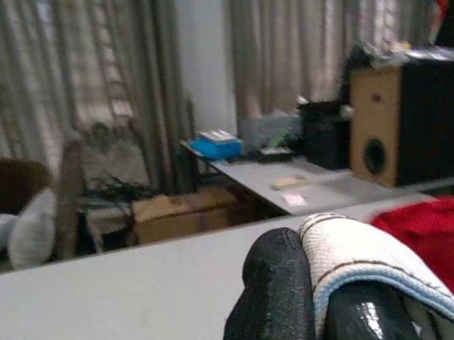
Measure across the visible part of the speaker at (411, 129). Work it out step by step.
True size ≈ 29.0 cm
Edge pixels: (411, 64), (411, 183)
Size in pixels = 183 - 64 = 119 px
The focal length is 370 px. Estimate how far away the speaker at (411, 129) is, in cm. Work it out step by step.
Depth = focal length * true size / size in pixels = 370 * 29.0 / 119 = 90.2 cm
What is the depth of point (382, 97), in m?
0.959
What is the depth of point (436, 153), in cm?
96.5
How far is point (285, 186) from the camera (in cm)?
103.9
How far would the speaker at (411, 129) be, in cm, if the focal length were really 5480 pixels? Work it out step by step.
Depth = focal length * true size / size in pixels = 5480 * 29.0 / 119 = 1335.5 cm
